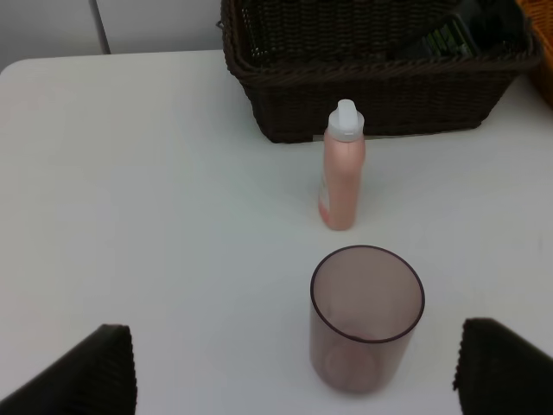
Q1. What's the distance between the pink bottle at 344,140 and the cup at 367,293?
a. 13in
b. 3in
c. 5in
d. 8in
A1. c.

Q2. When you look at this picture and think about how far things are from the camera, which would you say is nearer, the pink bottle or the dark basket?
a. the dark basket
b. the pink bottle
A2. b.

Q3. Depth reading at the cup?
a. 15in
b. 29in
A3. a.

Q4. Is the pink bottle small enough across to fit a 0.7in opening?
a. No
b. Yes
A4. a.

